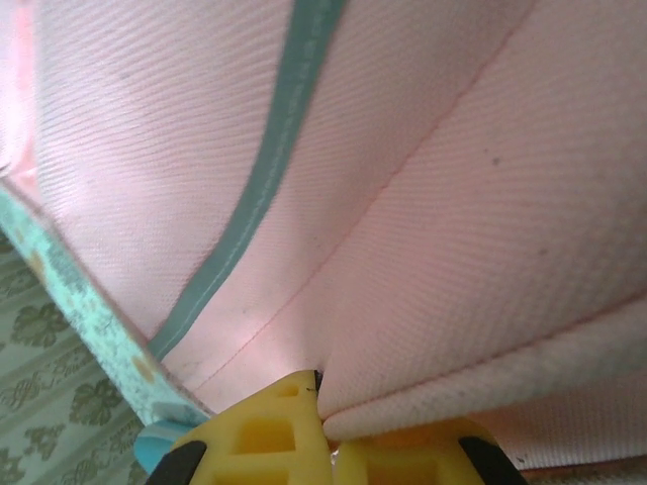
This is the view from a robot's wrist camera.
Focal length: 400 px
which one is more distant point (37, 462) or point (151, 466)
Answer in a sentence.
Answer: Of point (37, 462) and point (151, 466), the one sitting further away is point (37, 462).
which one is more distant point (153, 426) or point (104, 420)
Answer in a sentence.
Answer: Of point (153, 426) and point (104, 420), the one sitting further away is point (104, 420).
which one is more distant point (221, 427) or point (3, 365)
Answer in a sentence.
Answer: Of point (221, 427) and point (3, 365), the one sitting further away is point (3, 365).
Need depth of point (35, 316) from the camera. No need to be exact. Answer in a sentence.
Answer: Point (35, 316) is at a depth of 58 cm.
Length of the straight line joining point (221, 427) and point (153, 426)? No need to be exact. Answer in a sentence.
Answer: From point (221, 427) to point (153, 426) it is 45 cm.
